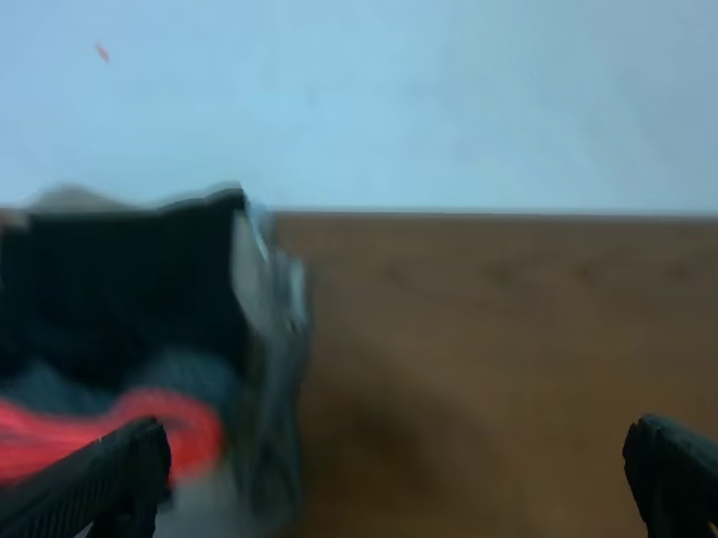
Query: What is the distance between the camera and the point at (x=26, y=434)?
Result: 0.268 m
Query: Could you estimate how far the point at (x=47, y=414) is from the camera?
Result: 0.275 m
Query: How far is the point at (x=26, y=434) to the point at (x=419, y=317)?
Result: 0.291 m
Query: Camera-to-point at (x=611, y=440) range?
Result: 0.353 m
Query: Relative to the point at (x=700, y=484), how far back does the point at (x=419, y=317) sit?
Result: 0.372 m
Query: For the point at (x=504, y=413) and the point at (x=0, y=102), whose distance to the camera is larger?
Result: the point at (x=0, y=102)
